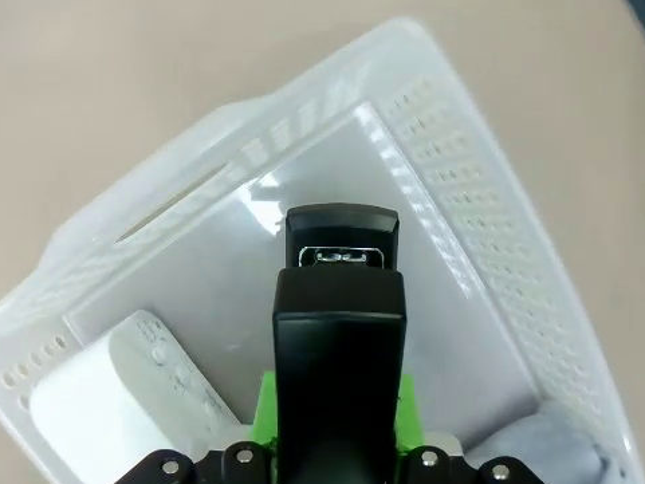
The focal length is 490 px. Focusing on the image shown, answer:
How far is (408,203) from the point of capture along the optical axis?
0.233 meters

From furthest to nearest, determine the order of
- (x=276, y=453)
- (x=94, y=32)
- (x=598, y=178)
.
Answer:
(x=598, y=178), (x=94, y=32), (x=276, y=453)

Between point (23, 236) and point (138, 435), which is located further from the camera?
point (23, 236)

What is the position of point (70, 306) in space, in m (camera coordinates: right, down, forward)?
(-0.129, 0.032, 0.225)

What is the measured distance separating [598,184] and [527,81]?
69mm

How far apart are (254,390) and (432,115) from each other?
15.7 centimetres

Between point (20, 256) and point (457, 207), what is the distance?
0.221m

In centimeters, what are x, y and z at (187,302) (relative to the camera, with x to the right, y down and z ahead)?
(-6.6, 2.9, 23.1)

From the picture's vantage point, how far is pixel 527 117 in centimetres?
23.2

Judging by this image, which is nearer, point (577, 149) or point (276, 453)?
point (276, 453)

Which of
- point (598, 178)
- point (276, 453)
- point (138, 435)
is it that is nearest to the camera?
point (276, 453)

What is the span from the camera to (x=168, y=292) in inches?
9.06

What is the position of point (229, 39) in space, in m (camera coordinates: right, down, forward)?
(-0.044, -0.099, 0.220)

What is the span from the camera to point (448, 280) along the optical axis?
23.8 centimetres

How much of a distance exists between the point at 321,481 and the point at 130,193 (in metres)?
0.107

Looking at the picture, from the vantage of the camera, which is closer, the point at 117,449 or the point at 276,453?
the point at 276,453

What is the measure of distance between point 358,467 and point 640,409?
24.8cm

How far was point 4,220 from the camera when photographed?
0.722 ft

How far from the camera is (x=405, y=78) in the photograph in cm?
17.8

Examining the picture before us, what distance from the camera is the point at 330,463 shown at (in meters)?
0.108

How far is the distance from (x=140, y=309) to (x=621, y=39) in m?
0.308

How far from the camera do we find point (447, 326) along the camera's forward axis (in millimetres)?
240

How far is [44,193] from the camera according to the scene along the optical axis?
0.221 meters
